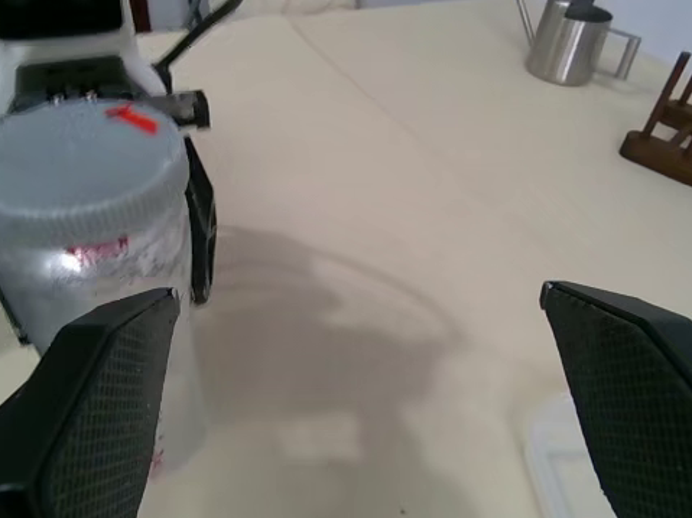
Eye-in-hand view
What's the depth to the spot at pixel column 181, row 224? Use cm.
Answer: 14.0cm
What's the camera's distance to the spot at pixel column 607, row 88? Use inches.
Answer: 23.8in
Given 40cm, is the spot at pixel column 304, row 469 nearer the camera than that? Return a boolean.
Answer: True
